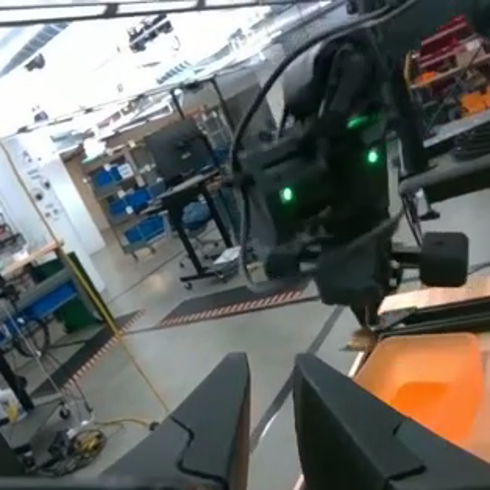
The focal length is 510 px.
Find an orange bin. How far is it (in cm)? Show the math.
Pixel: (420, 373)
Edges: (382, 340), (481, 400)
Span in pixels = √((481 − 382)² + (400 − 340)²) = 116 px
True span ≈ 13.9 cm
Depth = focal length × true span / span in pixels = 510 × 13.9 / 116 = 61.1 cm
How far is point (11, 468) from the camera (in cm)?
243.6
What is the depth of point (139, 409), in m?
3.021
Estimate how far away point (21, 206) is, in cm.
546.4
